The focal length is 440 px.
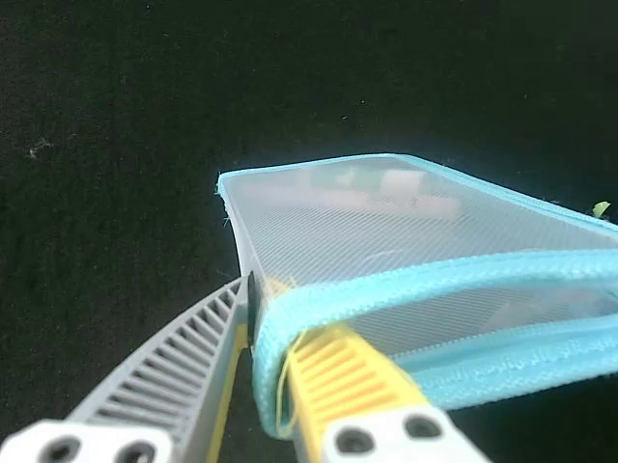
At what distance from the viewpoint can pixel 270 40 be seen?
0.391 meters

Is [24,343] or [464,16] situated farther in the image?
[464,16]

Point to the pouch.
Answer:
(386, 231)

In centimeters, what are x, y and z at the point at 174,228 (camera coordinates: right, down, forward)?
(-8.9, 0.1, 31.4)

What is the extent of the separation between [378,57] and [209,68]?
0.145m

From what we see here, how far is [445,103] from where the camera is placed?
0.351 meters

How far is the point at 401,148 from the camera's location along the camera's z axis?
33.4 cm

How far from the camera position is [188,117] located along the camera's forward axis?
0.358 metres

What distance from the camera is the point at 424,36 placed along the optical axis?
38.4cm

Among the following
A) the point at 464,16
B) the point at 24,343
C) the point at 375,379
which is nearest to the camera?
the point at 375,379

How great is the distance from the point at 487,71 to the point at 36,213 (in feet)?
1.213

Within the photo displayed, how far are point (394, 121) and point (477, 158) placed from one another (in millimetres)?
69

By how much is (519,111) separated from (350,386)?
1.061 ft

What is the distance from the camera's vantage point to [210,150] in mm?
342

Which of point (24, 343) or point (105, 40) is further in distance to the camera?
point (105, 40)

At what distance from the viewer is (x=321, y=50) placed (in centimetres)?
38.2

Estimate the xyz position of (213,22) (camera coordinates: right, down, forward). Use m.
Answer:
(-0.077, -0.187, 0.405)

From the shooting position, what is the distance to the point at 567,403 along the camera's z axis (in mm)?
261
